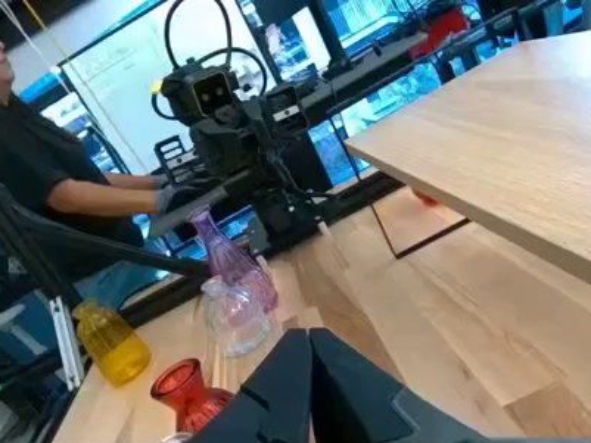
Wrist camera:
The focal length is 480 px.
A list sorted from nearest to farthest from the camera puts the yellow vase near <118, 352> before the small red vase near <198, 402>. Is that order correct or wrong?
wrong
Suppose a radar at the camera lens pinged once. Would the echo off the small red vase near <198, 402> arrive after the echo off the ribbed pink vase near <233, 265>?
no
After trading the spots of the yellow vase near <118, 352> and the ribbed pink vase near <233, 265>, which way would the yellow vase near <118, 352> have moved in the picture, right or left?
right
In which direction, rightward or leftward from the camera, would a sideways sweep of the ribbed pink vase near <233, 265> bring it into contact with the yellow vase near <118, 352>?
leftward
If this photo were cut into a left photo and a right photo, which one, right or left, would the small red vase near <198, 402> mostly fit into?
left
